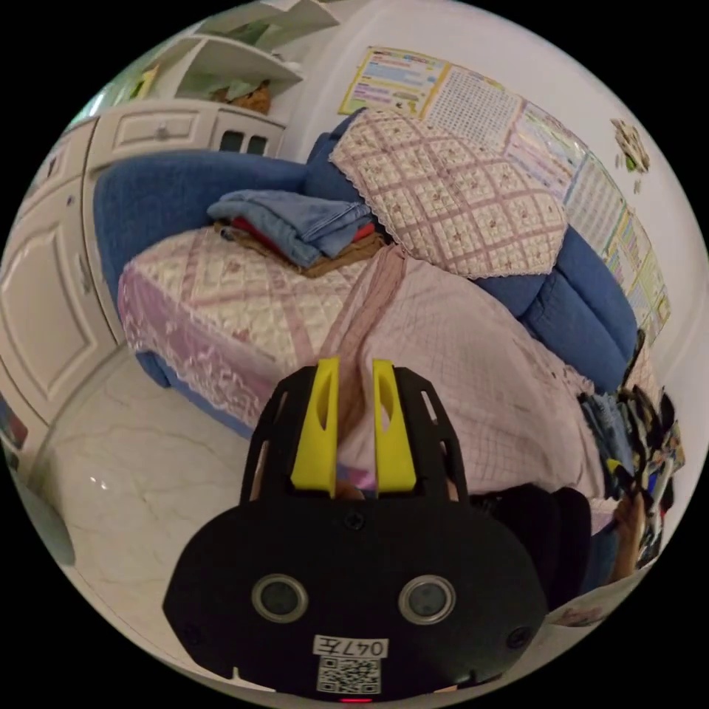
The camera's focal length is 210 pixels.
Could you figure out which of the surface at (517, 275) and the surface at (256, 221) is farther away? The surface at (517, 275) is farther.
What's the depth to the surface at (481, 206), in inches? 30.4 inches or so.
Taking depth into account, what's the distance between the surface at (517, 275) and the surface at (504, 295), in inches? That's roughly 5.7 inches.
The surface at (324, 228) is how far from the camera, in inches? I'd estimate 24.9 inches.
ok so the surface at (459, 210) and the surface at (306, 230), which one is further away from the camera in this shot The surface at (459, 210) is further away.
